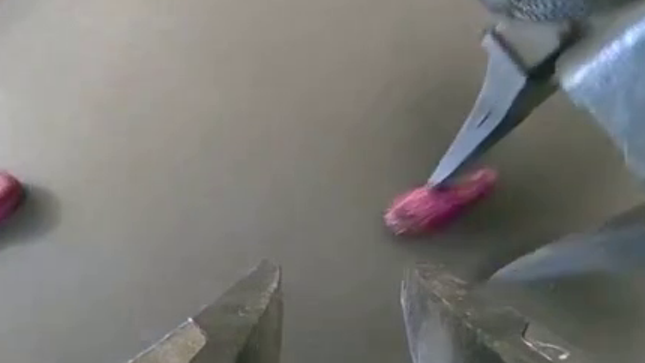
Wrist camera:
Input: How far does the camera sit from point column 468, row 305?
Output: 8.0 centimetres
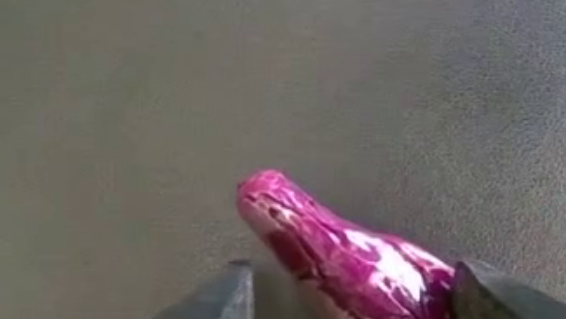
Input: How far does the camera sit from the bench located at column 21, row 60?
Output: 13.4 centimetres
